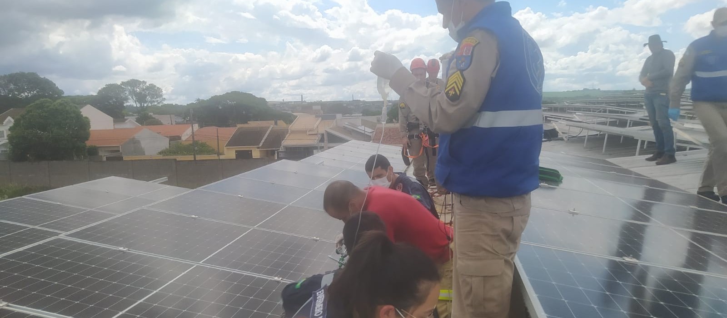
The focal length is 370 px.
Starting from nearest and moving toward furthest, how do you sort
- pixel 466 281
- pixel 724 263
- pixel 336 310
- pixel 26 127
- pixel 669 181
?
pixel 336 310 → pixel 466 281 → pixel 724 263 → pixel 669 181 → pixel 26 127

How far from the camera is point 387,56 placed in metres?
1.89

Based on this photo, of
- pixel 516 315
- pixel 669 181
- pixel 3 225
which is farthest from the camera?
pixel 669 181

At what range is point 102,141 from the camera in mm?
35688

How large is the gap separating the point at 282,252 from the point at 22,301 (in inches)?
74.2

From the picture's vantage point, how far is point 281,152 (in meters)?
30.6

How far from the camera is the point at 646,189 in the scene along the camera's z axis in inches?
209

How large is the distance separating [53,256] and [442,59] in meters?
4.27

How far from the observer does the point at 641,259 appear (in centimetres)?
267

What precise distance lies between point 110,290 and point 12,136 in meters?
37.3

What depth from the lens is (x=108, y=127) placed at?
1732 inches

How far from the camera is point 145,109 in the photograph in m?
58.9

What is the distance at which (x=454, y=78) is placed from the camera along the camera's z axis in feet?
5.23

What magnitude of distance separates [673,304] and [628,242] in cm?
107

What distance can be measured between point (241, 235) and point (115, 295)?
1356 mm

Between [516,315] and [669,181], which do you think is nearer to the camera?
[516,315]

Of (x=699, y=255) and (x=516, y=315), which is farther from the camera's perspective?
(x=699, y=255)

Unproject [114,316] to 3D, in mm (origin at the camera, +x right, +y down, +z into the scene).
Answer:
(-1654, 1045, 2488)

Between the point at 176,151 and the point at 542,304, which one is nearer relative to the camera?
the point at 542,304

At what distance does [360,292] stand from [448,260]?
1.65 meters

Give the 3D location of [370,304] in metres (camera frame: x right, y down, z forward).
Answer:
(0.03, 0.55, 1.42)

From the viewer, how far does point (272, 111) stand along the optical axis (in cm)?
4419

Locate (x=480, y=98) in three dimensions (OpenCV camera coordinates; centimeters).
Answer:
(49, -25, 156)
